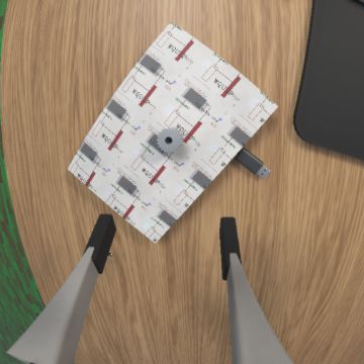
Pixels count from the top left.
fingertips to the tray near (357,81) along approach axis	0.154 meters
fingertip advance needed to reach the gear	0.103 meters
the plug side relative to gripper (left/right)	right
hand lateral shift for the tray	0.207 meters to the right
left or right from the fingertips to the gear	left
TCP approach offset of the plug	0.123 meters
